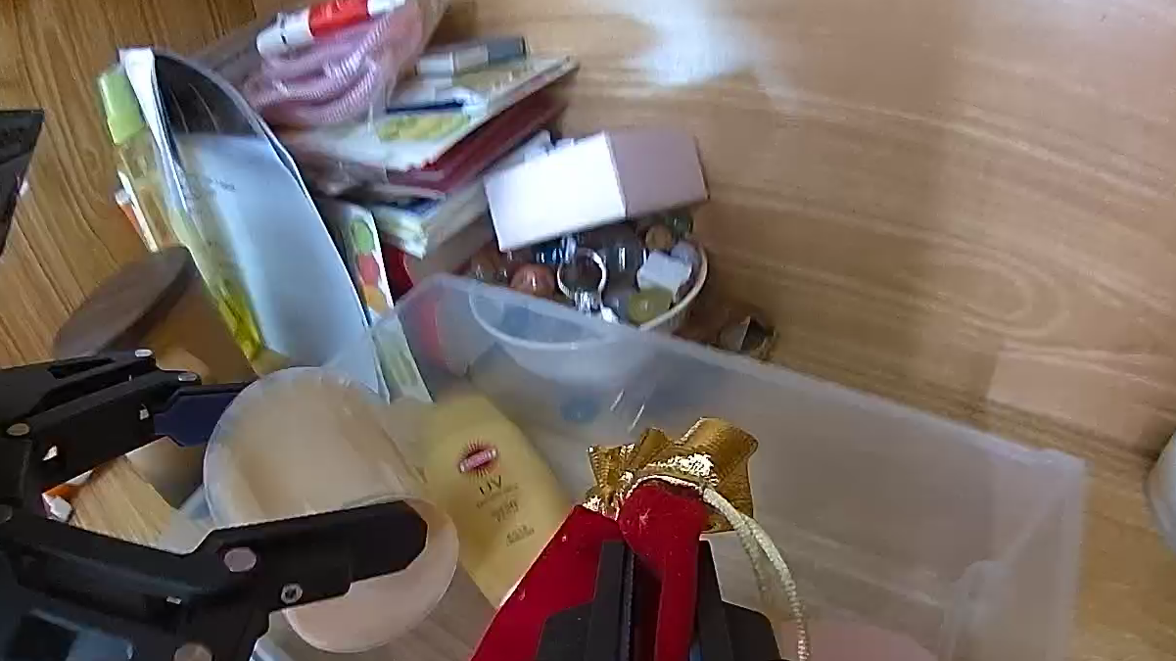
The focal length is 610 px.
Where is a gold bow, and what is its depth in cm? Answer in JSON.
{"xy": [713, 453], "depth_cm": 12.3}
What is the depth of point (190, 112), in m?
0.215
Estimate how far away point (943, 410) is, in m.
0.275
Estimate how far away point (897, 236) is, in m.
0.246
